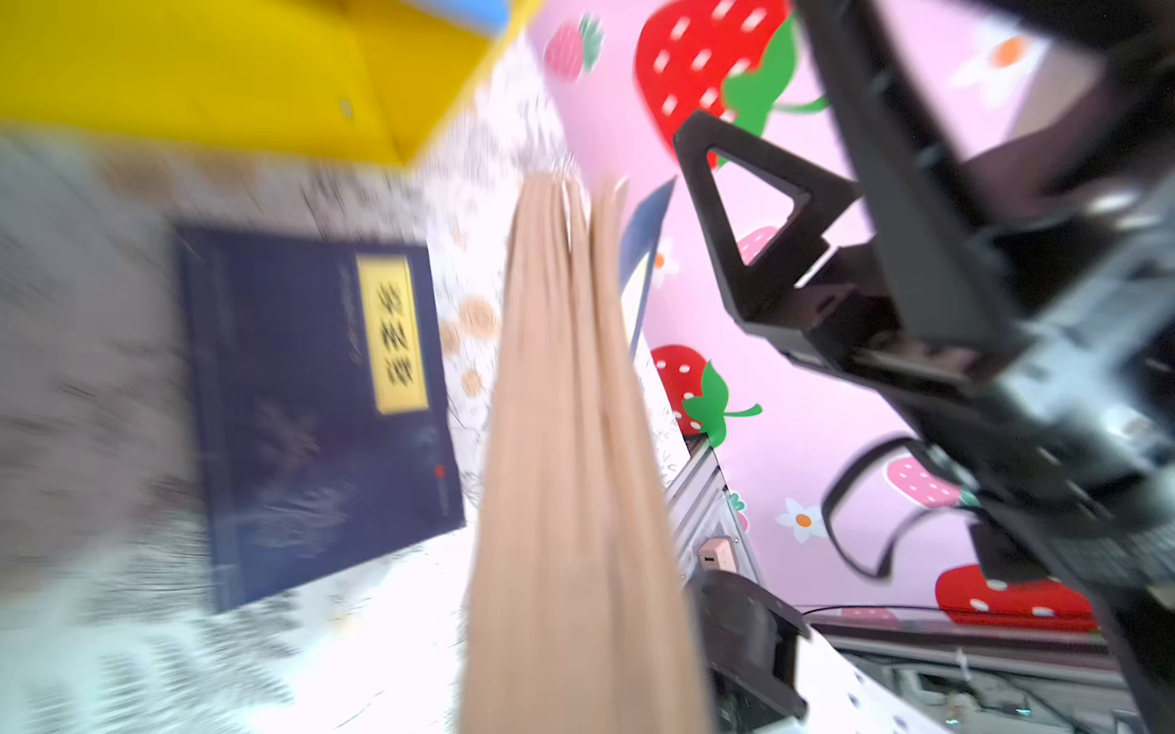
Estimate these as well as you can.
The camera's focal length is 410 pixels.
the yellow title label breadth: 3 cm.
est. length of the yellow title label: 10 cm.
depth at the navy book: 24 cm.
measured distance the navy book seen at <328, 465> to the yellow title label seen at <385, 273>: 13 cm.
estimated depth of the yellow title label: 29 cm.
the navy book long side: 19 cm.
